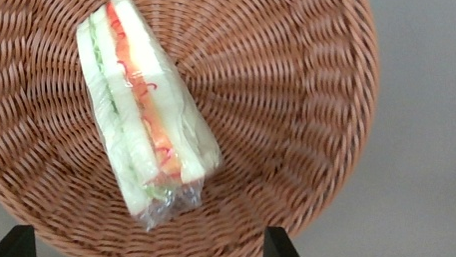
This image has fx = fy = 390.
Answer: to be horizontally centred in the photo, the sandwich at (145, 117) moves right.
To line up with the basket at (289, 44), the gripper should sidestep right.
The way the basket at (289, 44) must go, vertically in the frame, to land at the sandwich at (145, 117) is down.
